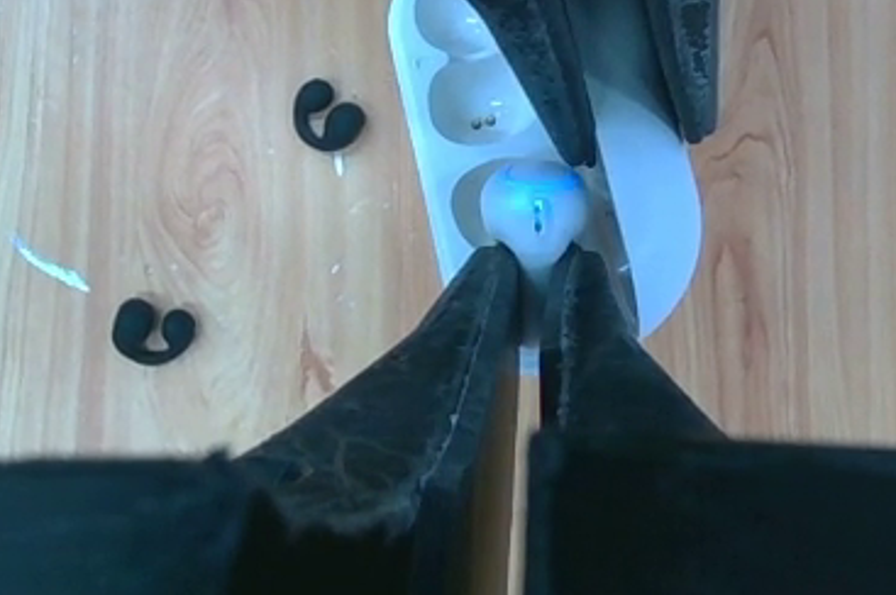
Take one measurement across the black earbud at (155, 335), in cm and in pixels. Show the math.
Real size ≈ 2.6 cm
Endpoints: (113, 324), (188, 344)
Apparent size = √((188 - 113)² + (344 - 324)²) = 78 px
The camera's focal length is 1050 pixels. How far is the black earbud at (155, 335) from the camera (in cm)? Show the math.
Depth = focal length · real size / apparent size = 1050 · 2.6 / 78 = 35.0 cm
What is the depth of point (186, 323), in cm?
36.8
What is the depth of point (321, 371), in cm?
37.9
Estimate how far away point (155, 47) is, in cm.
37.8
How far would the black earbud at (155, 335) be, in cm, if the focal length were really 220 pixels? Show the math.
Depth = focal length · real size / apparent size = 220 · 2.6 / 78 = 7.3 cm
